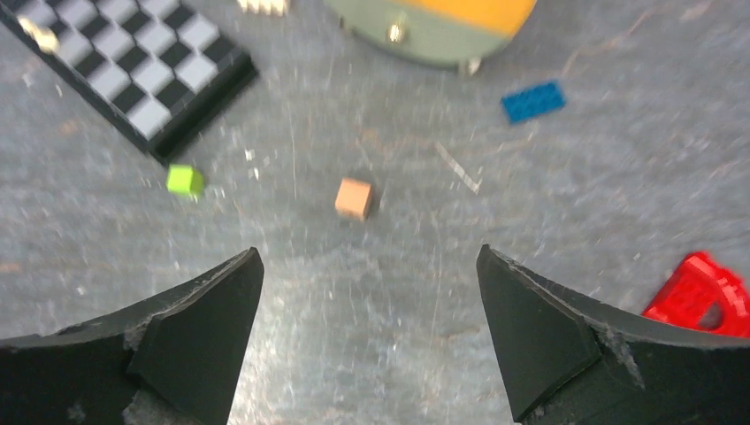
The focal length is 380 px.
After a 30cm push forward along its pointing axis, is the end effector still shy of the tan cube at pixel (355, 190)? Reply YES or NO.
NO

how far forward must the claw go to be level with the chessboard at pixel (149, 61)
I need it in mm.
320mm

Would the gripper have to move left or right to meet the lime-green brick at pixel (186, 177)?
left

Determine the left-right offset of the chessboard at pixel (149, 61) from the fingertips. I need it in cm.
25.0cm to the left

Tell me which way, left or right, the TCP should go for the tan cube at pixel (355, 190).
left

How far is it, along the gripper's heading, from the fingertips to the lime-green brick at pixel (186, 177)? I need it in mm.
201mm

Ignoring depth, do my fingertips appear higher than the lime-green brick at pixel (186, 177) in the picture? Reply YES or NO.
NO

